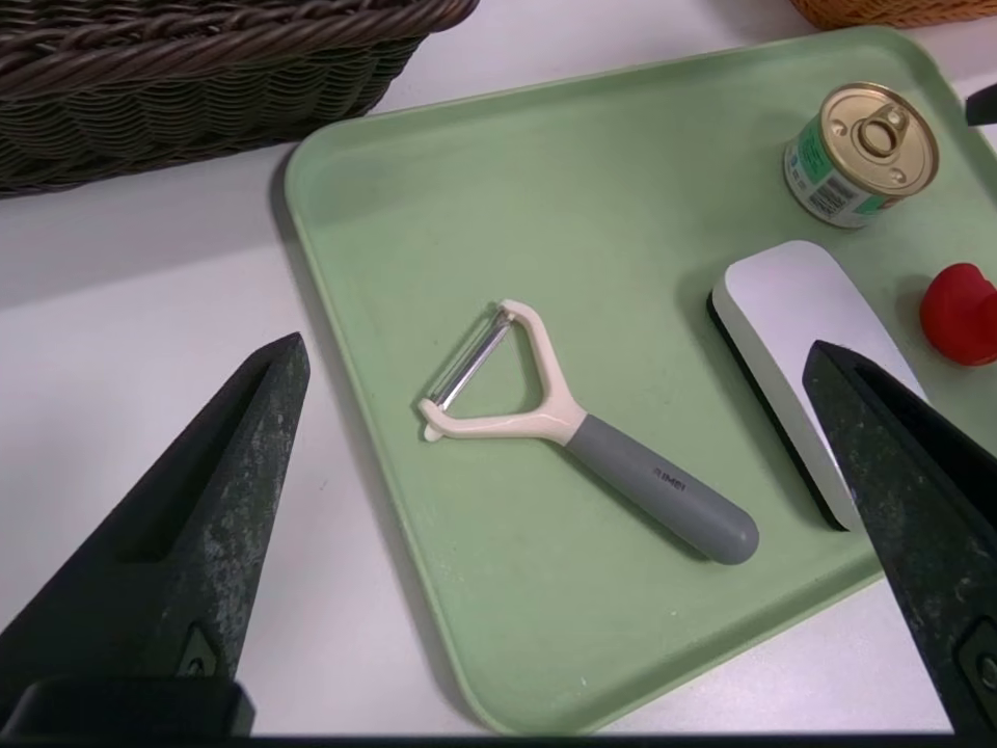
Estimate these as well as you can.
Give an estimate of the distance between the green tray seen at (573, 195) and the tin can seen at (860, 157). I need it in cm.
14.0 centimeters
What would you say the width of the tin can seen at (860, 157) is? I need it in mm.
73 millimeters
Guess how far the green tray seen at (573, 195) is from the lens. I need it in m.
0.323 meters
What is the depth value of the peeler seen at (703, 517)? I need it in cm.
26.0 centimeters
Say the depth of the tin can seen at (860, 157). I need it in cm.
32.1 centimeters
